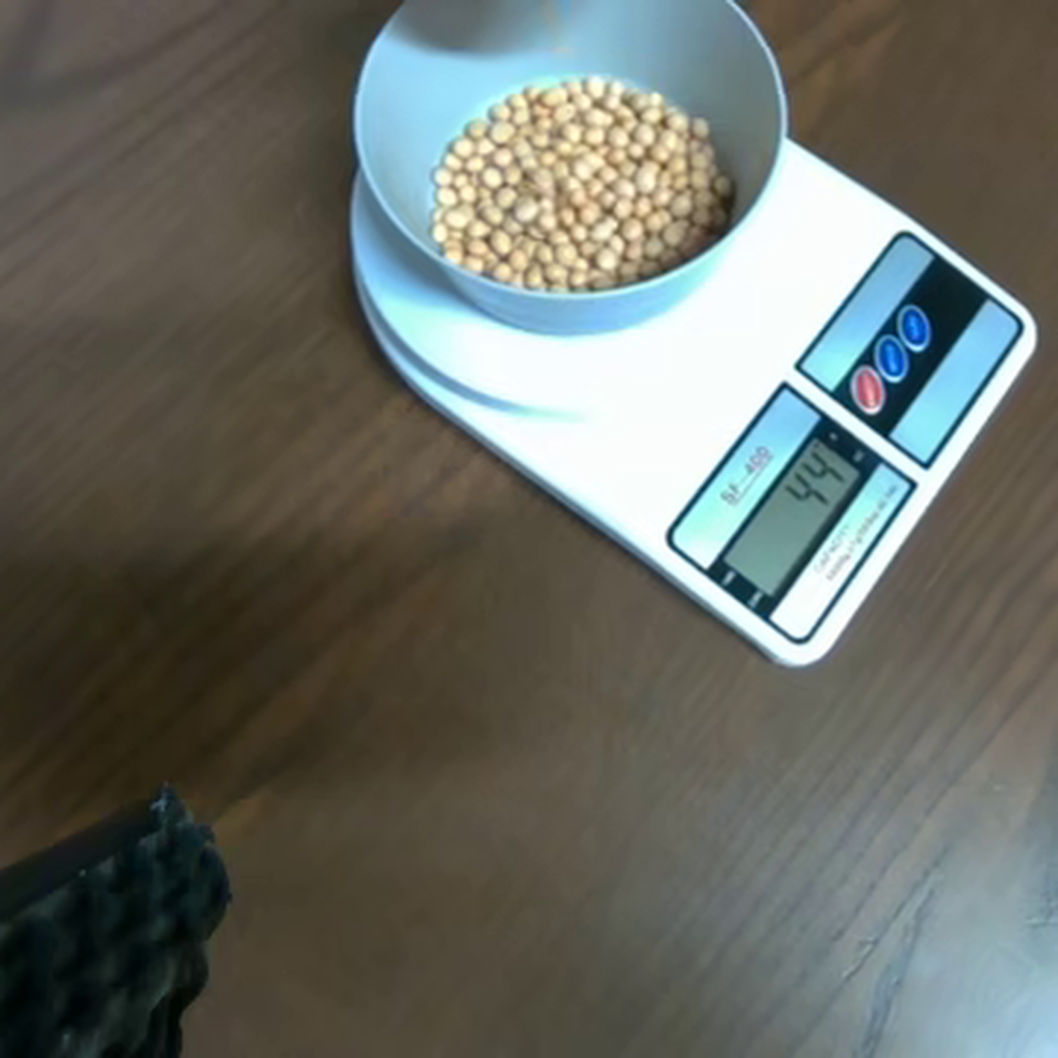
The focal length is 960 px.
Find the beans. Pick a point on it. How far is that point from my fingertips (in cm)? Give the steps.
Where the fingertips would meet: at (660, 868), depth ≈ 9.5 cm
Beans: at (580, 180), depth ≈ 29.9 cm
Ahead = object depth − fingertip depth = 29.9 − 9.5 = 20.4 cm
Right of the fingertips ≈ -2.7 cm
Down from the fingertips ≈ -14.4 cm
Total distance = √(ahead² + right² + down²) = √(20.4² + (-2.7)² + (-14.4)²) = 25.1 cm
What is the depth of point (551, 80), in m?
0.315
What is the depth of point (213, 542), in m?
0.311
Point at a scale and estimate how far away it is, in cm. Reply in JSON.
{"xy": [603, 442], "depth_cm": 30.3}
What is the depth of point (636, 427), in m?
0.305
